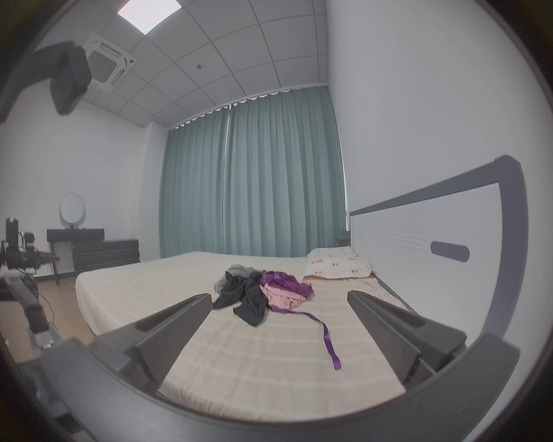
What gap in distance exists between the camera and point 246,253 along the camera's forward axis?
2.054m

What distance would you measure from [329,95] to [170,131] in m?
3.268

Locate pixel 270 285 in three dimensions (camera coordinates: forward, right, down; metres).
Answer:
(0.665, -0.026, 0.298)

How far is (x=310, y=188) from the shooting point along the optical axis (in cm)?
185.3

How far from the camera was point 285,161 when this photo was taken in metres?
1.929

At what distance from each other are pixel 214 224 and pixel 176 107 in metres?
2.309

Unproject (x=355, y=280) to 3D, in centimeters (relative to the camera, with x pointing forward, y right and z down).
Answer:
(79.4, 47.4, 35.1)

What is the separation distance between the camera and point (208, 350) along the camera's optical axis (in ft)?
1.053

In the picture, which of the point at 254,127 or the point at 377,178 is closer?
the point at 377,178

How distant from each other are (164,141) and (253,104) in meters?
2.102

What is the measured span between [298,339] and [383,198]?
0.785 meters

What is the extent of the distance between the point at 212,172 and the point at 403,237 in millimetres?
2453

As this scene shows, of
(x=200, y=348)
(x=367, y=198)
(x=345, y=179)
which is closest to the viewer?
(x=200, y=348)

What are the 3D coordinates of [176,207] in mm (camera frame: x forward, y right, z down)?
(2409, -1819, -251)

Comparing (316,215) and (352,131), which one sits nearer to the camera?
(352,131)

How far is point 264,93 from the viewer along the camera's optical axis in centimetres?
199.5

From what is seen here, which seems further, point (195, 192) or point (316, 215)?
point (195, 192)

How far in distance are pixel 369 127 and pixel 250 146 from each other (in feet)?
5.563

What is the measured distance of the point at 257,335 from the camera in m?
0.409

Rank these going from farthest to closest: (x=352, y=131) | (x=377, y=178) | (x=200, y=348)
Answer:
1. (x=352, y=131)
2. (x=377, y=178)
3. (x=200, y=348)

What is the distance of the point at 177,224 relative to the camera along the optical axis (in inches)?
94.26

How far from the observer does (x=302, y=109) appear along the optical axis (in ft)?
6.132

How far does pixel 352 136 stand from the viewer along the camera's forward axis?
116.8 cm
